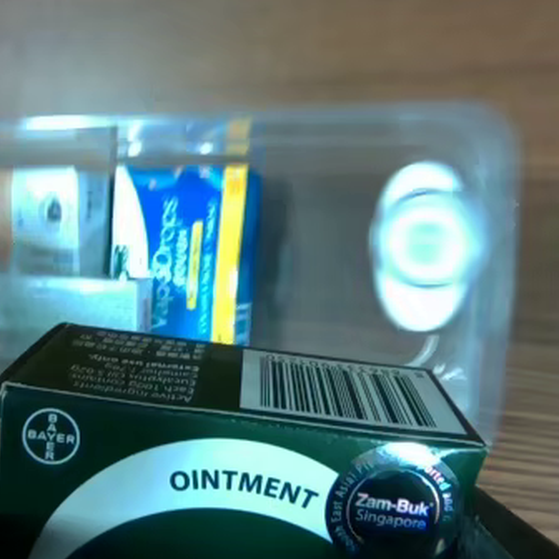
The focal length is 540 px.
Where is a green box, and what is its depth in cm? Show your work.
Location: (208, 460)
Edge pixels: (1, 451), (486, 448)
Apparent size = sqrt((486 - 1)^2 + (451 - 448)^2) = 485 px
Real size ≈ 6.4 cm
Depth = focal length * real size / apparent size = 540 * 6.4 / 485 = 7.1 cm
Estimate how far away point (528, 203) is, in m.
0.268
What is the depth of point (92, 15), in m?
0.354
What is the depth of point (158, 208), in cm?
30.2
